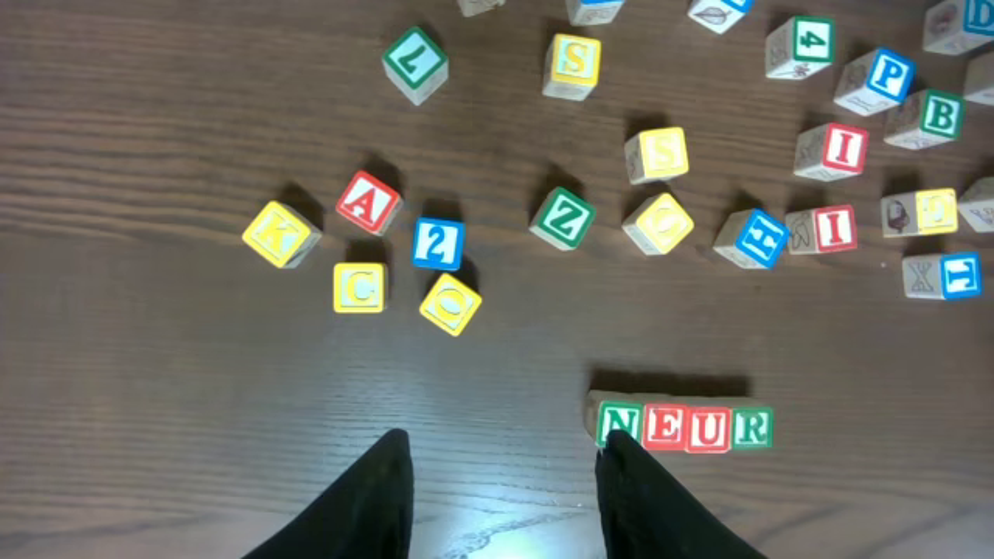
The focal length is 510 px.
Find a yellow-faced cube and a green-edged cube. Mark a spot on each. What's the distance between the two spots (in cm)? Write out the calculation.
Yellow-faced cube: pixel (451, 305), depth ≈ 31.4 cm
Green-edged cube: pixel (564, 218), depth ≈ 32.0 cm
Difference across the image ≈ 9.0 cm
Depth difference = 32.0 − 31.4 = 0.6 cm
Total distance = √(difference across the image² + depth difference²) = √(9.0² + 0.6²) = 9.0 cm
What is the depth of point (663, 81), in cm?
35.5
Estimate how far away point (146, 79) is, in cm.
32.0
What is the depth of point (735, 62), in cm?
36.0
